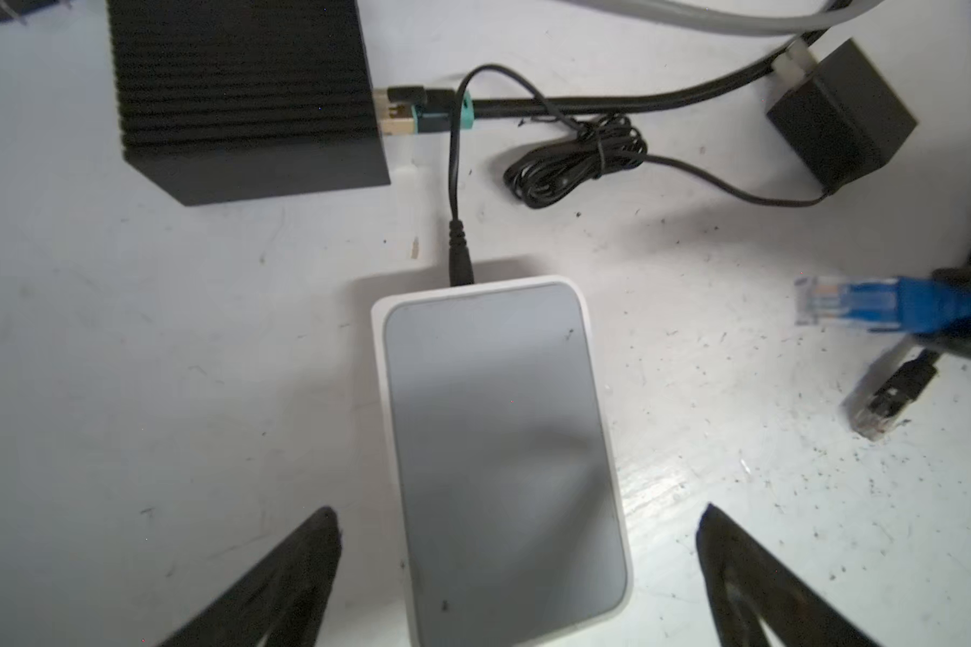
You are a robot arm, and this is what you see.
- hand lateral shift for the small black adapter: right by 14.5 centimetres
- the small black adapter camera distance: 15.8 centimetres
